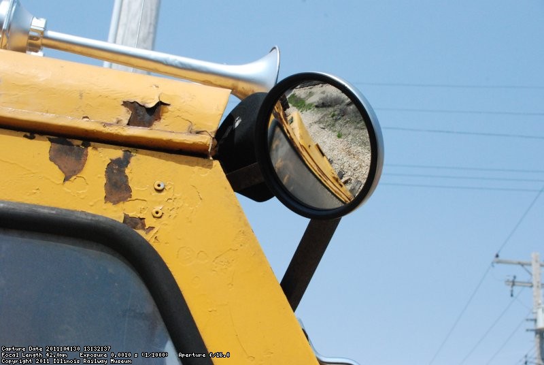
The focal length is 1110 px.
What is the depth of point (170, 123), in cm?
152.1
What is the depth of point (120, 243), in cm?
145.0
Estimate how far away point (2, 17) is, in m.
1.822
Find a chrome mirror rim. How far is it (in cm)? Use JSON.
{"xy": [268, 163], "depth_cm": 156.0}
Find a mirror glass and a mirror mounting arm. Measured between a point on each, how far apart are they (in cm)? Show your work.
Mirror glass: pixel (319, 145), depth ≈ 155.6 cm
Mirror mounting arm: pixel (307, 259), depth ≈ 169.2 cm
Offset across the image ≈ 16.8 cm
Depth offset = 169.2 - 155.6 = 13.6 cm
Total distance = √(offset across the image² + depth offset²) = √(16.8² + 13.6²) = 21.6 cm
